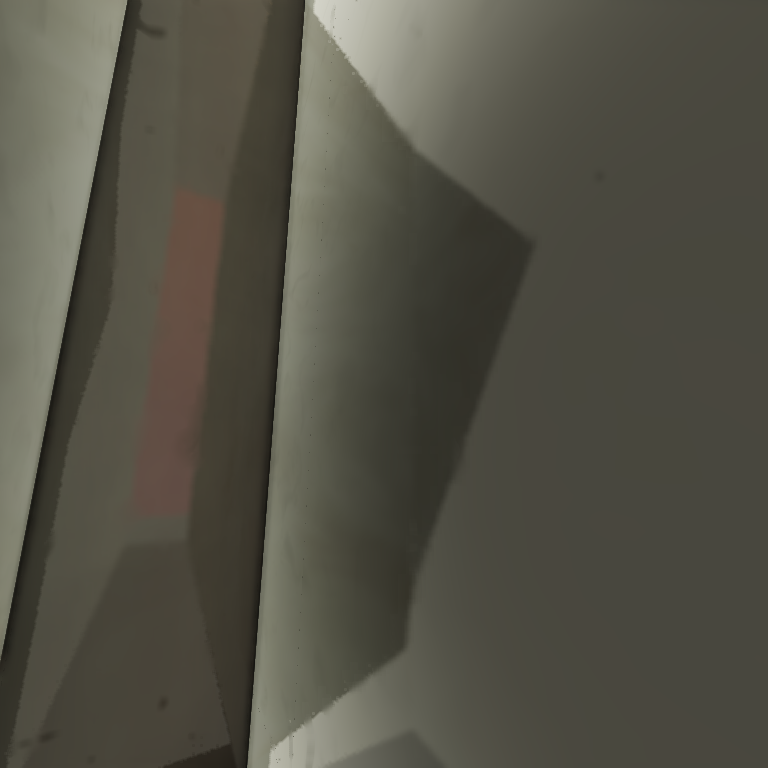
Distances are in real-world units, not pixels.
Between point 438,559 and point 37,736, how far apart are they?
0.239 meters

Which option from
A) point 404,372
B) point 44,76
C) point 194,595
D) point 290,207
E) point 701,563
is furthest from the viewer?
point 290,207

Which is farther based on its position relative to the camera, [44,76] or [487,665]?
[44,76]

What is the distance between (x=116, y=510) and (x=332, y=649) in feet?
0.497

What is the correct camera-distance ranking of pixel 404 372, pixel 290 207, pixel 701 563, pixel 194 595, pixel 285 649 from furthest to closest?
1. pixel 290 207
2. pixel 194 595
3. pixel 285 649
4. pixel 404 372
5. pixel 701 563

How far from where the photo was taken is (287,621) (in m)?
0.185

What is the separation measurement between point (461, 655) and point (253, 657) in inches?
8.25

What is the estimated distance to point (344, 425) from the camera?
15.1cm

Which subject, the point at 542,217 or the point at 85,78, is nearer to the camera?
the point at 542,217

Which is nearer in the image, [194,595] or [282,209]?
[194,595]

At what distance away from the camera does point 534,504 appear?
70 millimetres

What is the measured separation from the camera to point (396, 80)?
14.5 centimetres

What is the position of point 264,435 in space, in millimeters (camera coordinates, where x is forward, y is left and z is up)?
(254, 83, -36)

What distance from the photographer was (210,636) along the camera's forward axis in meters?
0.220

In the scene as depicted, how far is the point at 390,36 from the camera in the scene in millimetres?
155

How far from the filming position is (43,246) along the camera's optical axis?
16.3 centimetres

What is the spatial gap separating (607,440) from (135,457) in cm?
24.2

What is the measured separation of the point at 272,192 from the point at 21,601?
29.3cm

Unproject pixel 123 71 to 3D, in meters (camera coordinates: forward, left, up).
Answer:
(0.244, 0.174, 0.208)

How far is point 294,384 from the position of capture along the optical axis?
22.2cm

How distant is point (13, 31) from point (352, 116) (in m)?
0.125

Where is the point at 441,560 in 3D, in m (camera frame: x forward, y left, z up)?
(0.091, -0.014, -0.044)

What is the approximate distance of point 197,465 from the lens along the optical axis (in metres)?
0.230
